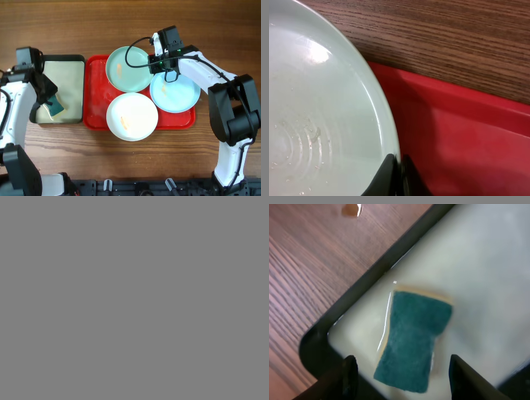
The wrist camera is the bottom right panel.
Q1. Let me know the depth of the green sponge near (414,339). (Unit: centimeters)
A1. The depth is 15.7 centimeters.

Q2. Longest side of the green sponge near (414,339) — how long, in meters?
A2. It comes to about 0.095 meters.

